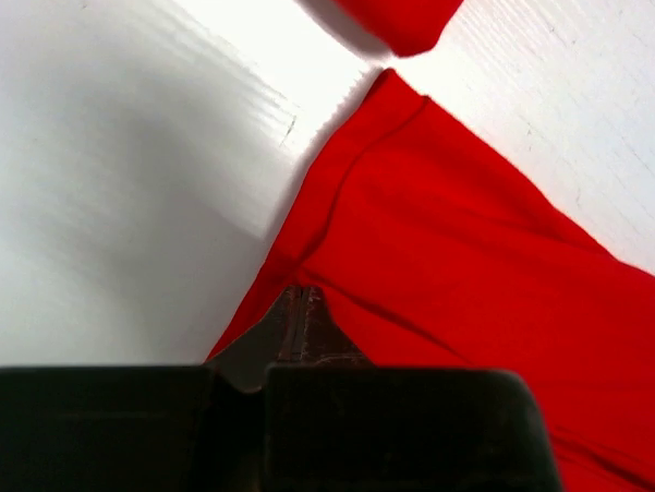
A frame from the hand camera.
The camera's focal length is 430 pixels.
Where along the depth axis is the cloth near column 469, row 265, counting from the camera in cm? Format: JSON
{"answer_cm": 19.0}
Compared with the point at column 568, row 429, is the point at column 565, row 290 closer to the camera? Format: JSON
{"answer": true}
Find the distance between the point at column 610, row 275 and the camera. In cm, please. Format: JSON
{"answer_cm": 20.7}
Let me check the distance from the cloth near column 469, row 265 to the point at column 213, row 339. In cm, please. Format: JSON
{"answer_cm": 11.6}
How far from the camera would you say the point at column 396, row 25 is in cm? Format: JSON
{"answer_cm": 12.2}
The point at column 146, row 264 or the point at column 627, row 231, which one's closer? Format: JSON
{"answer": "point at column 146, row 264"}
Along the viewing direction, how far away is the point at column 213, row 339 in cm? Format: JSON
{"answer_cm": 18.1}
Distance of the point at column 565, row 290 relative to the point at column 627, row 231 in cm? Format: JSON
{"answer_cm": 4.1}
